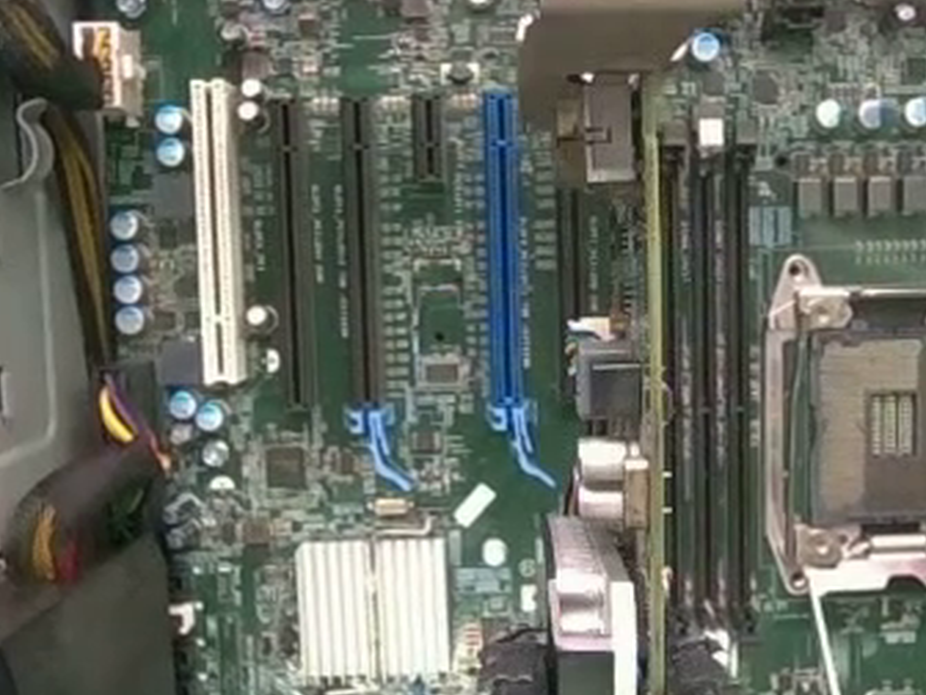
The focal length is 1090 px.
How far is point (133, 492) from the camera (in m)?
0.286
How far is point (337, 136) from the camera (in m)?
0.315
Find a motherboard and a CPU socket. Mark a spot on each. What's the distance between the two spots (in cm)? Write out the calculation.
Motherboard: at (384, 296), depth ≈ 32.0 cm
CPU socket: at (891, 379), depth ≈ 32.5 cm
Difference in the image plane ≈ 15.3 cm
Depth difference = 32.5 - 32.0 = 0.5 cm
Total distance = √(difference in the image plane² + depth difference²) = √(15.3² + 0.5²) = 15.3 cm
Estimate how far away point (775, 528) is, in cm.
32.8
